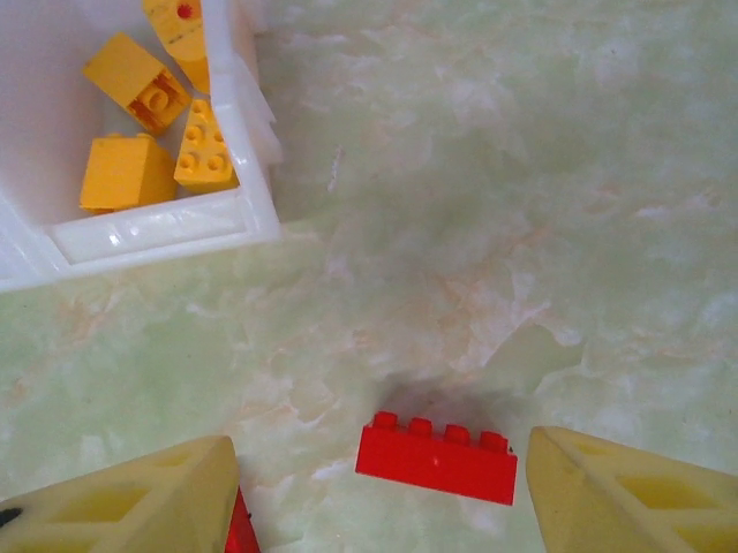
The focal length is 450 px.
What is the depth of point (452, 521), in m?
0.204
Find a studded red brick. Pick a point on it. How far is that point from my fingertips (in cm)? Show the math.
Where the fingertips would meet: at (380, 452), depth ≈ 9.3 cm
Studded red brick: at (436, 459), depth ≈ 18.2 cm
Forward = object depth - fingertip depth = 18.2 - 9.3 = 8.9 cm
Right of the fingertips ≈ 2.4 cm
Down from the fingertips ≈ 3.8 cm
Distance = √(forward² + right² + down²) = √(8.9² + 2.4² + 3.8²) = 10.0 cm
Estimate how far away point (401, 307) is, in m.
0.229
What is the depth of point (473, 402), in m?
0.214
